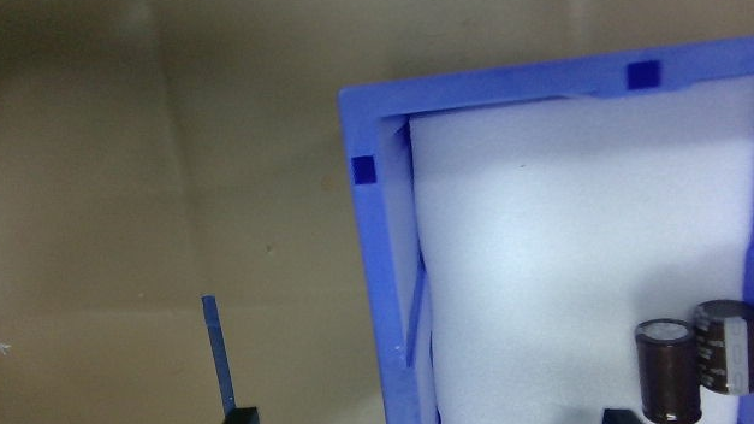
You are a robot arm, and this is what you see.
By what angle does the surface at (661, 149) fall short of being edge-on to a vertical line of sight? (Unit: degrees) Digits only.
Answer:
86
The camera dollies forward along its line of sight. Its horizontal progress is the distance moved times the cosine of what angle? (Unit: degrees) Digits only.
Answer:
76
